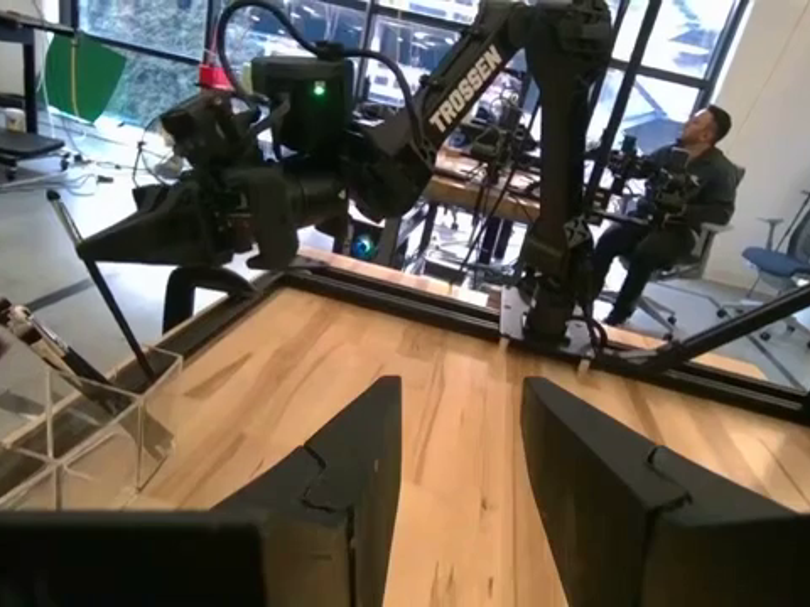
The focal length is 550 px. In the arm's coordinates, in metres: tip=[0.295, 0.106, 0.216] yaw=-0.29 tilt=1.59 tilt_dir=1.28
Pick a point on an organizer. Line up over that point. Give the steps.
Organizer: at (93, 440)
Spot straight below the gripper: below the image
Offset right in the image ~ -0.213 m
Offset up in the image ~ 0.238 m
Image right, in the arm's axes = (cos(yaw), sin(yaw)) = (cos(-0.29), sin(-0.29)) = (0.958, -0.286)
Image up, in the arm's axes = (-sin(yaw), cos(yaw)) = (0.286, 0.958)
Move = offset right * image right + offset up * image up = -0.213 * (0.958, -0.286) + 0.238 * (0.286, 0.958) = (-0.136, 0.289) m
New position = tip + move = (0.295, 0.106) + (-0.136, 0.289) = (0.159, 0.395) m
Length of the move = sqrt((-0.136)**2 + 0.289**2) = 0.319 m
Lined up before moving (within 0.02 m)? 0.319 >= 0.02, so no
